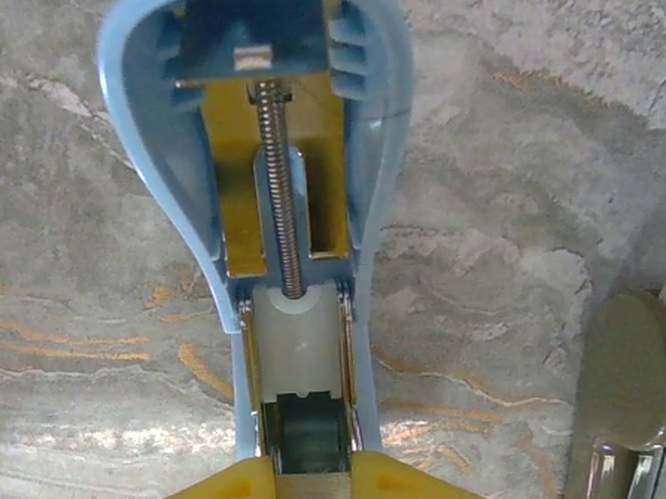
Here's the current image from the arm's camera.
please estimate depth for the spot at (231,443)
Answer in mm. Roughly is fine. 112 mm
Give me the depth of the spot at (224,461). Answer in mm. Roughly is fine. 112 mm
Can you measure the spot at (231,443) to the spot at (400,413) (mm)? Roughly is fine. 33 mm
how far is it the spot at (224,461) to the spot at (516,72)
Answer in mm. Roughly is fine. 89 mm
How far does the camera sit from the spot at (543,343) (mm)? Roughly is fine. 109 mm
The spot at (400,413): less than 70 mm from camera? No
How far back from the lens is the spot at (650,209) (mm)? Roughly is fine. 104 mm
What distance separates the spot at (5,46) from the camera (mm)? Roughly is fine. 95 mm
